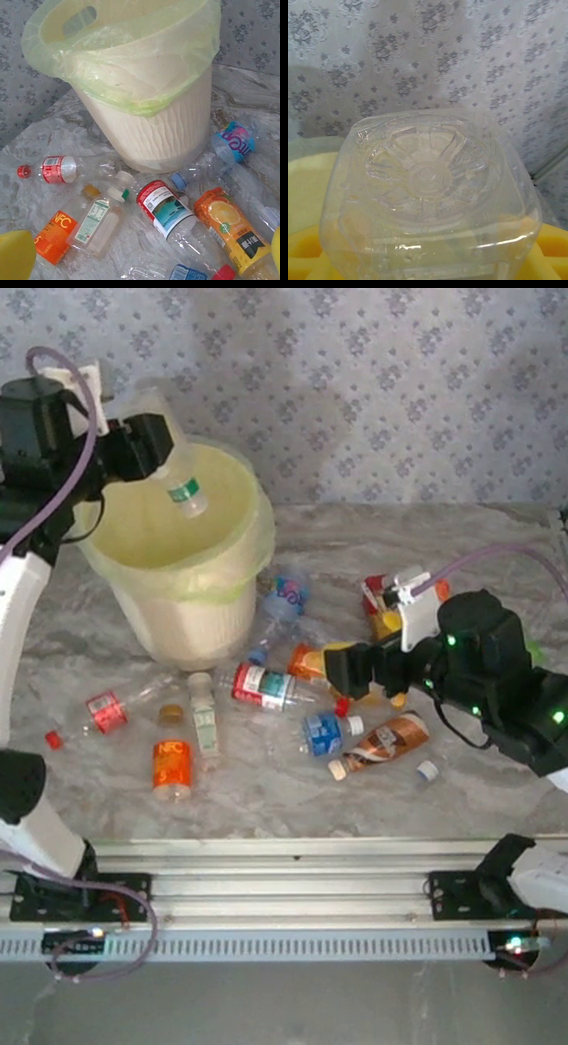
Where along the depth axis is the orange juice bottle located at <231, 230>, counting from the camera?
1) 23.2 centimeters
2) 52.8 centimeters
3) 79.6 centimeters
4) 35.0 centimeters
4
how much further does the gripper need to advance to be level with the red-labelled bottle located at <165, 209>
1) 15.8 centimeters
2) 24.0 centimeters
2
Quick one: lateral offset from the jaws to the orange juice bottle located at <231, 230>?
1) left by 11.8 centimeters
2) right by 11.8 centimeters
2
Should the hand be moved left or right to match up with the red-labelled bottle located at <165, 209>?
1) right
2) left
1
